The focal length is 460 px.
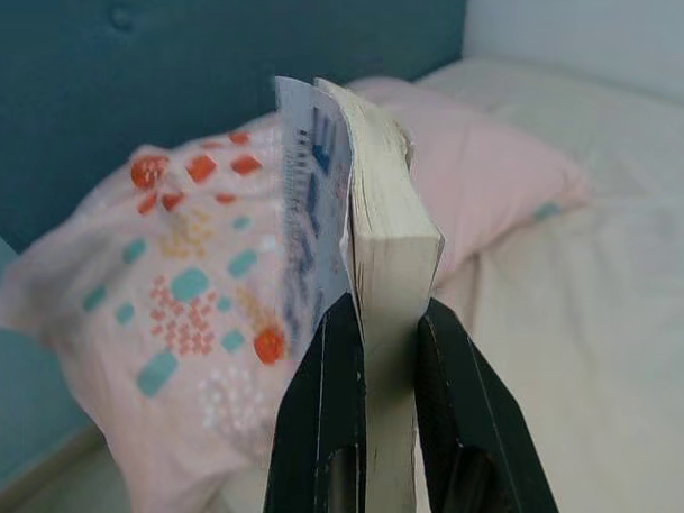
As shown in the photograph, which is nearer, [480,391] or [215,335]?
[480,391]

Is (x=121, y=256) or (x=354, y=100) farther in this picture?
(x=121, y=256)

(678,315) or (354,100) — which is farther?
(678,315)

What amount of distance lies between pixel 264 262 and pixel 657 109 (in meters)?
0.742

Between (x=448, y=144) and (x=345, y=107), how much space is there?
0.431m

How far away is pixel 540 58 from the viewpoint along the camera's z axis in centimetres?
86.5

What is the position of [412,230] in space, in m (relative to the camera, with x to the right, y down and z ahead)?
(0.013, -0.005, 0.084)

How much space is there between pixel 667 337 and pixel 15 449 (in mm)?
1012

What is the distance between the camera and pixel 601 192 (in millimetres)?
606

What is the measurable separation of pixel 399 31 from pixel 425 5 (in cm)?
7.3

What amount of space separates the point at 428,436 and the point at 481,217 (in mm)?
444

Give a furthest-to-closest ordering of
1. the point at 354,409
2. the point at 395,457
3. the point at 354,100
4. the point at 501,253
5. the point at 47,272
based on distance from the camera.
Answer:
1. the point at 501,253
2. the point at 47,272
3. the point at 354,100
4. the point at 395,457
5. the point at 354,409

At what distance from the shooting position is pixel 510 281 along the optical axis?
0.519 metres

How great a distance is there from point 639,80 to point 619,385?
620 millimetres

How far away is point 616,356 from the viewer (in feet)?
1.453

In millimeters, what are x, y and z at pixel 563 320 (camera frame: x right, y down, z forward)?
(232, 67, 477)

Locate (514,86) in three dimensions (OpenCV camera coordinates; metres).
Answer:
(0.319, -0.313, 0.832)

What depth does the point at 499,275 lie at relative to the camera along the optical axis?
52.7cm

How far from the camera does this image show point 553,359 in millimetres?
448

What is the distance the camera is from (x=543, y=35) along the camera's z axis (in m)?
0.840

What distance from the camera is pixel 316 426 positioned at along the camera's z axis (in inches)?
2.70

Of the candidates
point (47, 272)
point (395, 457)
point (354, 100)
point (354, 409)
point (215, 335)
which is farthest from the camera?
point (47, 272)

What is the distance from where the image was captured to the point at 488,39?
919mm
